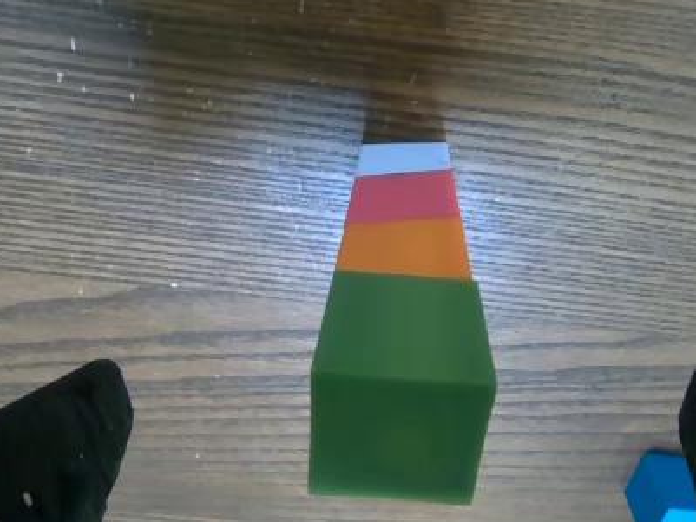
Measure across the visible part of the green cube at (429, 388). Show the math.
True size ≈ 2.5 cm
Opposite edges: (313, 381), (493, 393)
Apparent size = √((493 - 313)² + (393 - 381)²) = 180 px
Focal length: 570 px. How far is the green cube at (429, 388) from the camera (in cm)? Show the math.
Distance from the camera = focal length × true size / apparent size = 570 × 2.5 / 180 = 7.9 cm
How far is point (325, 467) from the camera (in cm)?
8.5
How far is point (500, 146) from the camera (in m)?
0.172
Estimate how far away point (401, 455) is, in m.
0.084
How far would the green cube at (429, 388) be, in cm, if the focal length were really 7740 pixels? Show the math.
Distance from the camera = focal length × true size / apparent size = 7740 × 2.5 / 180 = 107.5 cm
